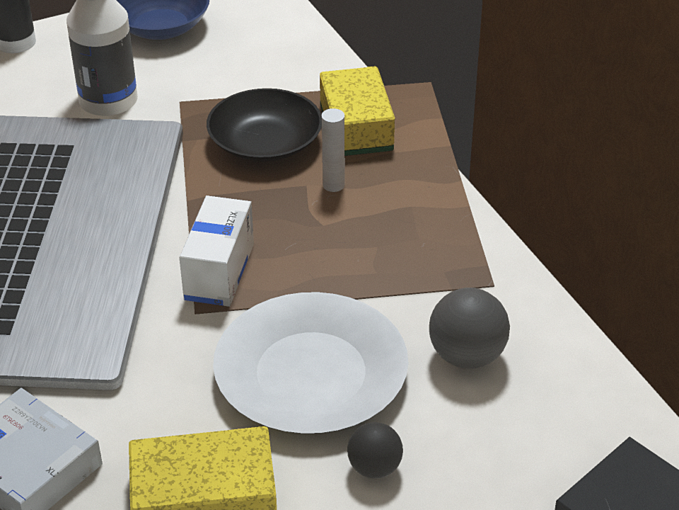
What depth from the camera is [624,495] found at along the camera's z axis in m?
1.024

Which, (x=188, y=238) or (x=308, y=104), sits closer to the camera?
(x=188, y=238)

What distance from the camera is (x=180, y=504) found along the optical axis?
1.004 m

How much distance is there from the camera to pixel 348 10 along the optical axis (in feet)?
9.134

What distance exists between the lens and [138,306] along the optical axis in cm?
119.1

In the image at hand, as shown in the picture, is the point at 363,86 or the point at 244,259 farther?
the point at 363,86

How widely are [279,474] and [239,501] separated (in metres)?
0.066

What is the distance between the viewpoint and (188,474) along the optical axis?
102.4 centimetres

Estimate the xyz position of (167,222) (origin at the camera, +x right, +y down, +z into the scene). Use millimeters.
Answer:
(-161, -31, 1293)

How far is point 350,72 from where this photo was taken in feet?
4.599

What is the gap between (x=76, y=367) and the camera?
1.135m

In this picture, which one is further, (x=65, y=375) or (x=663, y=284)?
(x=663, y=284)

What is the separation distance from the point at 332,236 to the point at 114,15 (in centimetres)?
31.9

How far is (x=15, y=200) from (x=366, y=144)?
0.342 metres

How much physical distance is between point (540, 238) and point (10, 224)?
859mm

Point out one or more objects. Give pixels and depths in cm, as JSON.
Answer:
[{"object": "ball", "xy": [469, 328], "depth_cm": 110.6}, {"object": "bowl", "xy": [264, 124], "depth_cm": 139.8}]

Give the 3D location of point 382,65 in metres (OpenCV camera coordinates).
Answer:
(0.082, -0.361, 2.636)

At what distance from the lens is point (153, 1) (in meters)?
1.567
